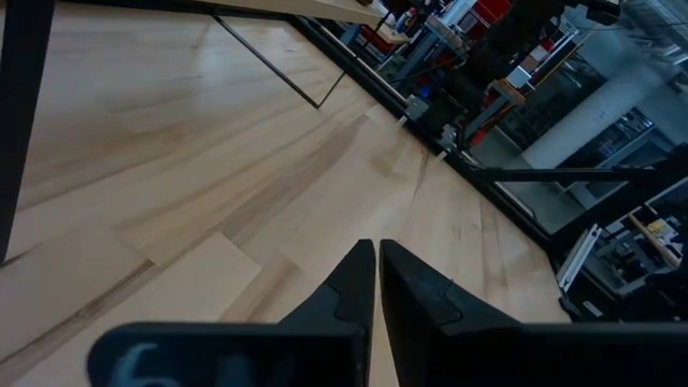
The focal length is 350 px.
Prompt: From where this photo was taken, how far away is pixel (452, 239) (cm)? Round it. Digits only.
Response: 48

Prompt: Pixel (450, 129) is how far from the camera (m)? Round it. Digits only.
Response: 0.73

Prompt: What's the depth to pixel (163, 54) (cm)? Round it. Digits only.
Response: 34

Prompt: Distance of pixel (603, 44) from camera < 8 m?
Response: yes

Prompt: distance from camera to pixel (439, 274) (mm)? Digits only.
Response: 80

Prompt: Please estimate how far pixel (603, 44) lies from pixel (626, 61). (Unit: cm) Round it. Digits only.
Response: 30

